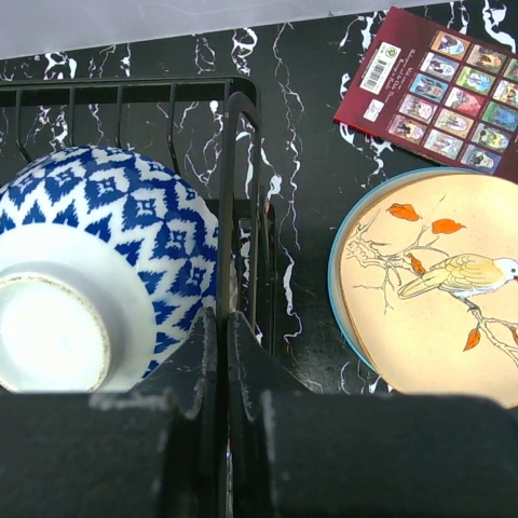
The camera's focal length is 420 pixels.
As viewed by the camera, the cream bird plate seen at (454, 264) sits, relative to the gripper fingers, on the right.
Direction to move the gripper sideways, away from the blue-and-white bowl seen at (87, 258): right.
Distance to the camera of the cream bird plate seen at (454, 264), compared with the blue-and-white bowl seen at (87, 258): farther.
